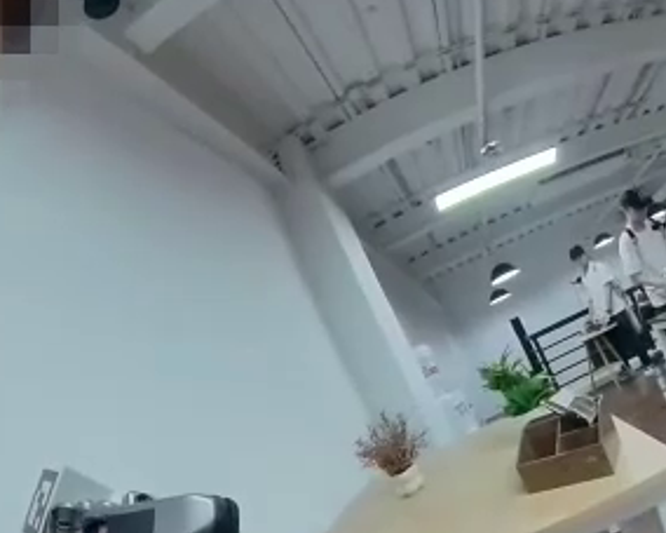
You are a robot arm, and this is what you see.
> Which of the point at x=411, y=189 and the point at x=435, y=294 is at the greater distance from the camera? Reply in plain English.
Looks like the point at x=435, y=294.
> I need to know which of the point at x=364, y=386 and the point at x=519, y=167 is farther from the camera. Reply in plain English.
Farther: the point at x=519, y=167
> What's the depth of the point at x=238, y=360 in this frame? Reply in plain English.
1.26 m, roughly.
